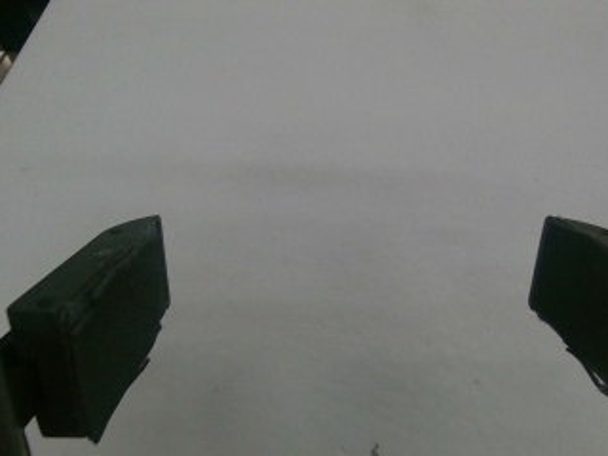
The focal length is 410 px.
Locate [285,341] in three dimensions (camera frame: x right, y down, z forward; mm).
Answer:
(-6, 34, 125)

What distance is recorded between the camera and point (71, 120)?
0.555 feet

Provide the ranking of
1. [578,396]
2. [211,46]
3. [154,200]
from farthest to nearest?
[211,46]
[154,200]
[578,396]

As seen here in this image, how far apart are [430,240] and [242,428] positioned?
88mm

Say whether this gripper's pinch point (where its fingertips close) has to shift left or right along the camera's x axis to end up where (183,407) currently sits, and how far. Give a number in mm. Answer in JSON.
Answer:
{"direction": "left", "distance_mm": 44}

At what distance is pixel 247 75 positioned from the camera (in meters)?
0.193

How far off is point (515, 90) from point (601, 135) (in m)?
0.044

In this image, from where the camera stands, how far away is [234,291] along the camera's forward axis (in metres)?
0.133

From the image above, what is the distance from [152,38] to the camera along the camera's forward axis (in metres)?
0.204

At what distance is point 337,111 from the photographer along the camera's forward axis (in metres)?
0.183

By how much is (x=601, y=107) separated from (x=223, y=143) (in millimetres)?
183

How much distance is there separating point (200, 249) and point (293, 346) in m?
0.046

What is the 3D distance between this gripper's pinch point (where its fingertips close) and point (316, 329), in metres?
0.030

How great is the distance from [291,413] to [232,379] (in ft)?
0.063

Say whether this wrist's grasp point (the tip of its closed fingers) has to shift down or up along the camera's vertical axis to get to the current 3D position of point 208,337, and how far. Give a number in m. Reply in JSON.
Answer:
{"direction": "down", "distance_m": 0.027}

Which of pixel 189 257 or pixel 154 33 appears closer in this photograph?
pixel 189 257

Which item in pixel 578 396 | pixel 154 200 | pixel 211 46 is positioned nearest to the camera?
pixel 578 396

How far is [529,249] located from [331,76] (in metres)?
0.116

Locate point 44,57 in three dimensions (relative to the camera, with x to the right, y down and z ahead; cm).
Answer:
(-12.1, -7.9, 19.0)

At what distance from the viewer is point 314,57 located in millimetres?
204

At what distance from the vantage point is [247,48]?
20.4cm

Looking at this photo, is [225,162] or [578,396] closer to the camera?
[578,396]

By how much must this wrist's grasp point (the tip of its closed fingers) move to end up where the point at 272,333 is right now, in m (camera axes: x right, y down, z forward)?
(-0.020, 0.026, 0.013)

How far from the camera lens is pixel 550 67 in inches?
8.50

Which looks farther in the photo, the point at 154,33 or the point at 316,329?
the point at 154,33

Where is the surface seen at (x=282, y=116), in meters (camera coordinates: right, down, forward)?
(-0.010, -0.048, 0.179)

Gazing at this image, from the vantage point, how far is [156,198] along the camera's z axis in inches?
5.94
